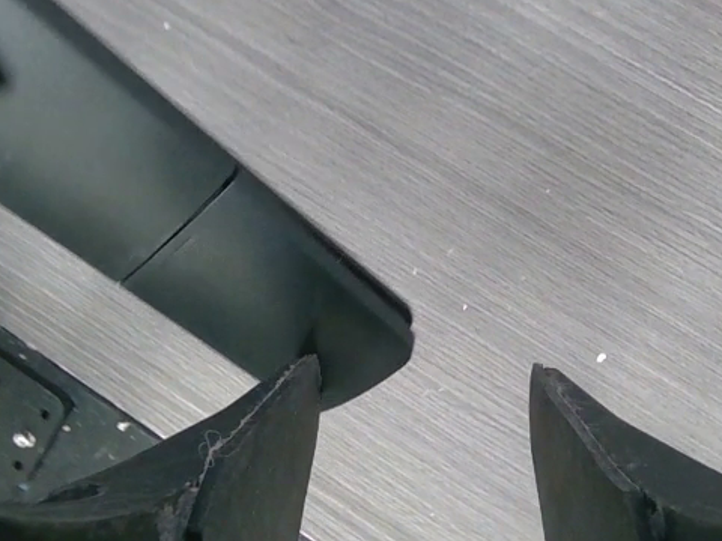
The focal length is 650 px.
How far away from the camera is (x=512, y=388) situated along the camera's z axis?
1.178 feet

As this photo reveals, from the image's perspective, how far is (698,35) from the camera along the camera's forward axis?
1.068 ft

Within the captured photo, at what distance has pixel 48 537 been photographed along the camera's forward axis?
0.154 ft

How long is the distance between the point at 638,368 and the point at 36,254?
37.0cm

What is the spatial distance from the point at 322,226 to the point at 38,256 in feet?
0.610

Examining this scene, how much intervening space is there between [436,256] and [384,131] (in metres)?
0.076

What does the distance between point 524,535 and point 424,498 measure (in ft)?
0.202

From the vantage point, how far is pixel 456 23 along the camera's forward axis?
14.06 inches

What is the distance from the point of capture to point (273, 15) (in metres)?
0.383

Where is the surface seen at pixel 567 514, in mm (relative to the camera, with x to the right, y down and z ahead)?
(33, 39, 99)

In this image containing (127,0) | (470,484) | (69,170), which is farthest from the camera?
(127,0)

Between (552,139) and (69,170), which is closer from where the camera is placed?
(69,170)

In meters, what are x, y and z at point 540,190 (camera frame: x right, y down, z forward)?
(0.099, -0.044, 0.350)

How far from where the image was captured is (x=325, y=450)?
389 mm

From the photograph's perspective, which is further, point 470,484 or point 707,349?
point 470,484

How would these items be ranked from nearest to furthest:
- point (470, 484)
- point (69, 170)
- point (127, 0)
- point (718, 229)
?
point (69, 170), point (718, 229), point (470, 484), point (127, 0)

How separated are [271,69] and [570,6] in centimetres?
16.9

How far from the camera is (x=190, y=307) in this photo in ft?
0.467

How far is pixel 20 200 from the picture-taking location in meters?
0.131

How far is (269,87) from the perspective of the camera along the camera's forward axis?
386 mm

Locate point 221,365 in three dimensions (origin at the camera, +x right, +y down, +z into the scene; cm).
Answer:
(-8.3, 5.8, 40.3)

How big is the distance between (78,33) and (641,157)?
29.3cm

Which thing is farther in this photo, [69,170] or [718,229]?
[718,229]
